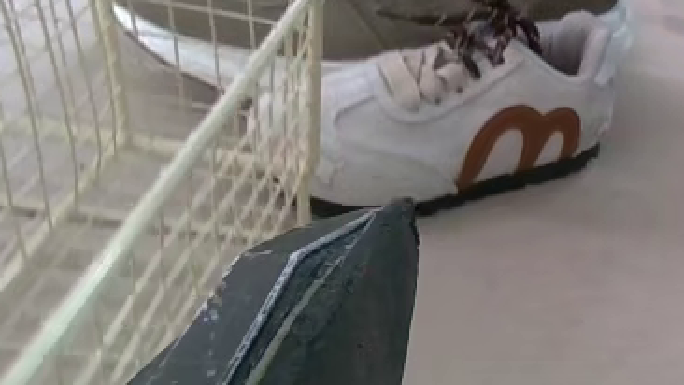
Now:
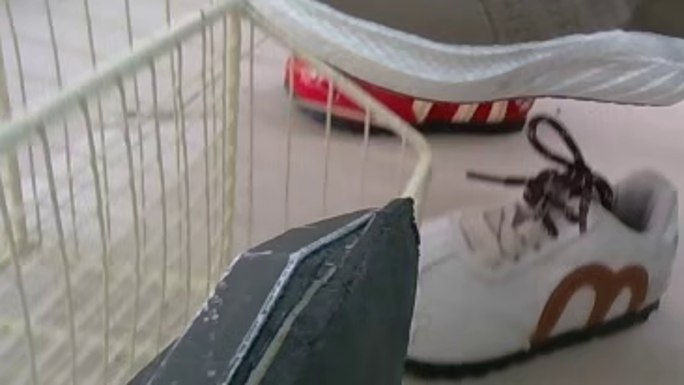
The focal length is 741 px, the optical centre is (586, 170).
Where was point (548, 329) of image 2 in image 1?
[474, 173]
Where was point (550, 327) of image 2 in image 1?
[476, 171]
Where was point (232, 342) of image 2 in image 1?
on the gripper
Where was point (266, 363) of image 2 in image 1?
on the gripper
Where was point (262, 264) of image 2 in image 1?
on the gripper
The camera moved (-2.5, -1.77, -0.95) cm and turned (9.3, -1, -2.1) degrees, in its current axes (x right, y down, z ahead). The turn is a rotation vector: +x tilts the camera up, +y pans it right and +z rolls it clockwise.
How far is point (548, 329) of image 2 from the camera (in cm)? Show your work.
Same point in image 1: (474, 173)
Lens distortion: small
Corrected for the turn = (474, 173) rotated by (-9.3, 1, 2.1) degrees = (484, 290)
Shift in x = 484 - 548 = -64 px
Pixels from centre = 484 - 586 = -102 px
Depth = (focal length * move right - pixels from centre * move ahead) / shift = (741 * (-2.5) - (-102) * (-0.95)) / (-64) = (-1852.5 - 96.9) / (-64) = -1949.4 / (-64) = 30.5 cm
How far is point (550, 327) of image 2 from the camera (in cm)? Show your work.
Same point in image 1: (476, 171)
Lens distortion: small
Corrected for the turn = (476, 171) rotated by (-9.3, 1, 2.1) degrees = (486, 288)
Shift in x = 486 - 550 = -64 px
Pixels from centre = 486 - 586 = -100 px
Depth = (focal length * move right - pixels from centre * move ahead) / shift = (741 * (-2.5) - (-100) * (-0.95)) / (-64) = (-1852.5 - 95) / (-64) = -1947.5 / (-64) = 30.4 cm
